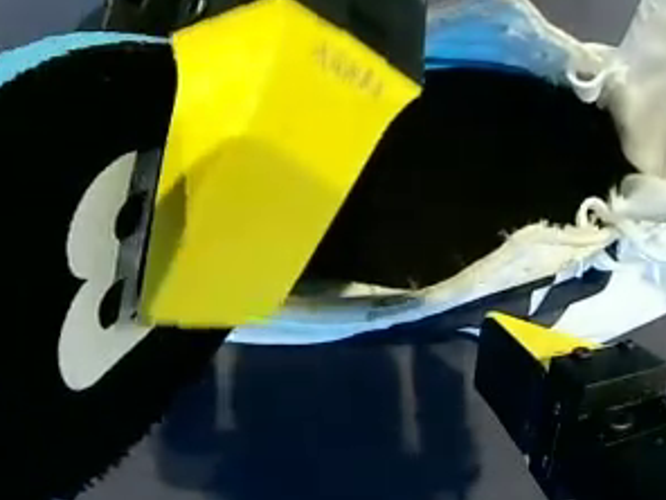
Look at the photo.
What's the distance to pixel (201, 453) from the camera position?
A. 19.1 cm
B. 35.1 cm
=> A
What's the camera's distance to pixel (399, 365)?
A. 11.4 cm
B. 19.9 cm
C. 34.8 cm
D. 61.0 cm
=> B
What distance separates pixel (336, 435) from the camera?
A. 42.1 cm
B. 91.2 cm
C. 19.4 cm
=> C
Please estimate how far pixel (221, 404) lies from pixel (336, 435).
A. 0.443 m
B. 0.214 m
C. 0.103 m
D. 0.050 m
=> D
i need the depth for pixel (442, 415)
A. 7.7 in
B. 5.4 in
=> A
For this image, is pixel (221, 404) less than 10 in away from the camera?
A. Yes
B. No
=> A
